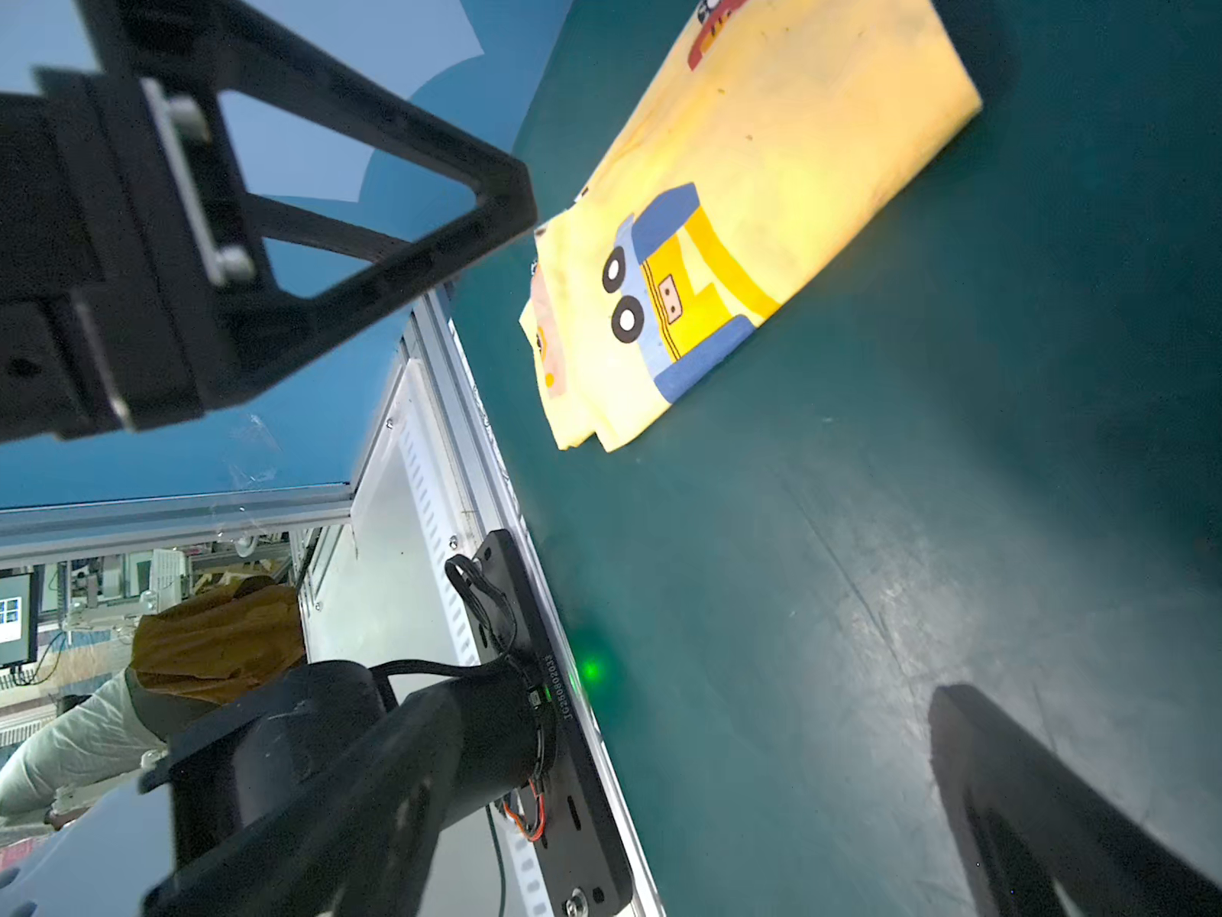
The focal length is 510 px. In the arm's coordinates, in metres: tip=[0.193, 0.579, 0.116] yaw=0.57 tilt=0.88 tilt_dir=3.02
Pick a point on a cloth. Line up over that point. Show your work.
Cloth: at (800, 106)
Spot straight below the gripper: (885, 623)
Error right in the picture ~ -0.018 m
Error up in the picture ~ 0.159 m
Picture right, in the arm's axes = (cos(yaw), sin(yaw)) = (cos(0.57), sin(0.57)) = (0.842, 0.540)
Picture up, in the arm's axes = (-sin(yaw), cos(yaw)) = (-0.540, 0.842)
Move = error right * picture right + error up * picture up = -0.018 * (0.842, 0.540) + 0.159 * (-0.540, 0.842) = (-0.101, 0.124) m
New position = tip + move = (0.193, 0.579) + (-0.101, 0.124) = (0.092, 0.703) m
Length of the move = sqrt((-0.101)**2 + 0.124**2) = 0.160 m
Lined up to begin with (within 0.02 m)? 0.160 >= 0.02, so no
